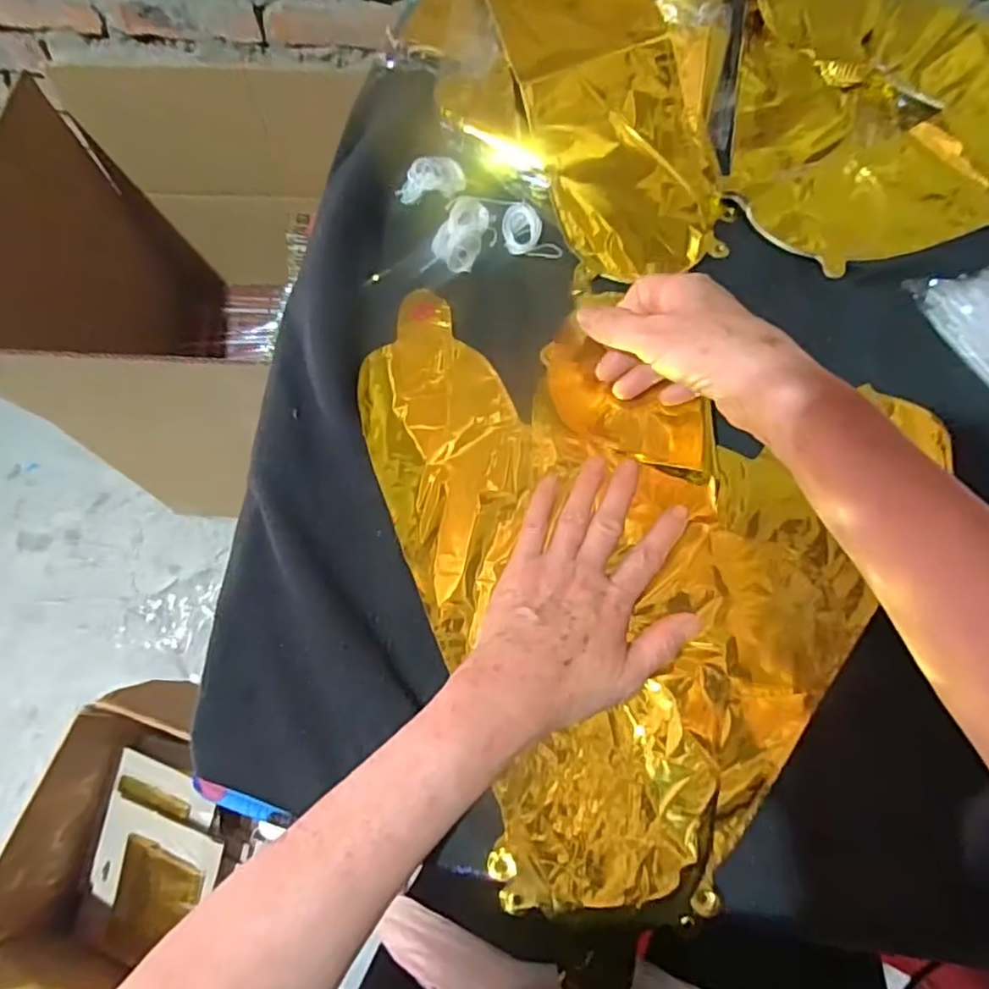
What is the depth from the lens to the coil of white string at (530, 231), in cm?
49.8
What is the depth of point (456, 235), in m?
0.470
